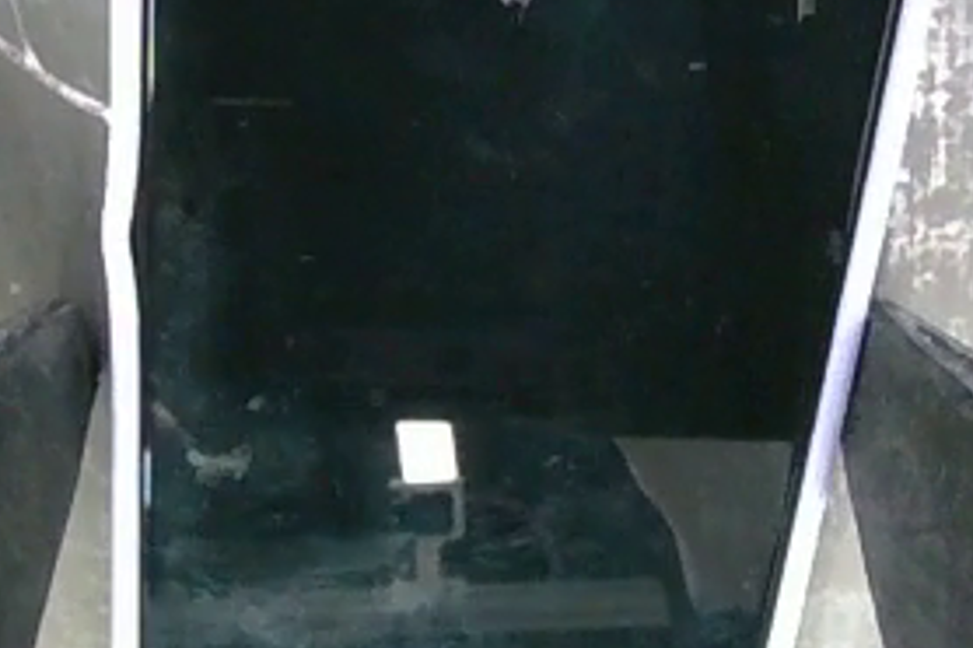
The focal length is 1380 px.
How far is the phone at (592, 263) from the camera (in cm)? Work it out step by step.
Actual size ≈ 7.7 cm
Endpoints: (102, 211), (871, 293)
Apparent size = √((871 - 102)² + (293 - 211)²) = 773 px
Distance from the camera = focal length · actual size / apparent size = 1380 · 7.7 / 773 = 13.7 cm
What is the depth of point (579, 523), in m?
0.147
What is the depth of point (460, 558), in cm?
14.9
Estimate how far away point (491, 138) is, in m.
0.132
